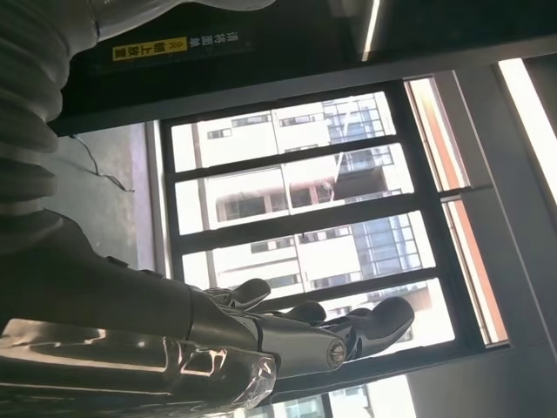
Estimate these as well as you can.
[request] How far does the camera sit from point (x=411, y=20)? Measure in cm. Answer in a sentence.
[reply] The distance between the lens and point (x=411, y=20) is 42.1 centimetres.
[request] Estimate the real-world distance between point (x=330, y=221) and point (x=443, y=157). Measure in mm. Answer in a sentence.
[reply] In the real scene, point (x=330, y=221) and point (x=443, y=157) are separated by 1082 millimetres, point to point.
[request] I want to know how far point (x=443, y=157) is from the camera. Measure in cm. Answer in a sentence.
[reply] Point (x=443, y=157) sits 293.9 centimetres from the camera.
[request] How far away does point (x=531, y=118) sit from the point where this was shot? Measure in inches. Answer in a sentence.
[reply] Point (x=531, y=118) is at a depth of 72.3 inches.
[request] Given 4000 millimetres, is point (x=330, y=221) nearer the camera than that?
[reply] Yes
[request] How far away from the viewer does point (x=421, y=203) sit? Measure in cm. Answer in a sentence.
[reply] The distance between the lens and point (x=421, y=203) is 279.3 centimetres.
